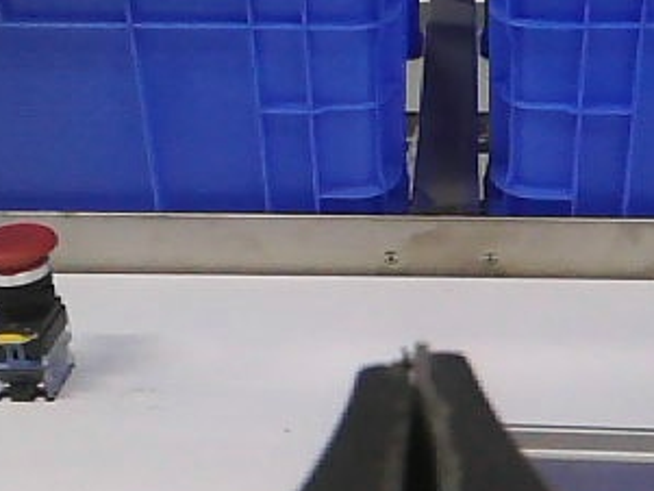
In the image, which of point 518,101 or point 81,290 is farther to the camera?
point 81,290

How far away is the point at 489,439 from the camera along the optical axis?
95 mm

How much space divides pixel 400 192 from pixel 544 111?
3.90 inches

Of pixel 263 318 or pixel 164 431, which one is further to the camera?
pixel 263 318

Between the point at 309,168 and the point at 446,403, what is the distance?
50.0 centimetres

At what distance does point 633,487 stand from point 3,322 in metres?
0.28

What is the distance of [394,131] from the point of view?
60.0 cm

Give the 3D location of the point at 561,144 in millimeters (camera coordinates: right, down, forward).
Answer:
(128, -55, 573)

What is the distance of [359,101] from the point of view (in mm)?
572

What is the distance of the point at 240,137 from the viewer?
59.4 cm

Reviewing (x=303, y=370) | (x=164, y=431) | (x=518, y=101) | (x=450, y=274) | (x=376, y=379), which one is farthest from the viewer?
(x=450, y=274)

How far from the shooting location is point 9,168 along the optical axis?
0.62m

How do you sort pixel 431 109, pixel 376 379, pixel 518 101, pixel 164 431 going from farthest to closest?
pixel 431 109
pixel 518 101
pixel 164 431
pixel 376 379

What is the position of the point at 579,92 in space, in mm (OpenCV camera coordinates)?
(133, -80, 552)

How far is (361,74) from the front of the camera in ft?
1.85

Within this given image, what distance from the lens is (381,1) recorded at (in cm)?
54.1

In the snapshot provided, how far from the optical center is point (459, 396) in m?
0.10

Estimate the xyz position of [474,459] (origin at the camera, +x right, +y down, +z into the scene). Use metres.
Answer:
(0.012, 0.018, 0.091)

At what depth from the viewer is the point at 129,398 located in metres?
0.51

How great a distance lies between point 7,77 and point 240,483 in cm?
27.1

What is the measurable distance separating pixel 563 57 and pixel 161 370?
10.09 inches

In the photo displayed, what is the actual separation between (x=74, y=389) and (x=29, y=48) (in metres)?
0.19

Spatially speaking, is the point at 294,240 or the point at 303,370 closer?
the point at 303,370
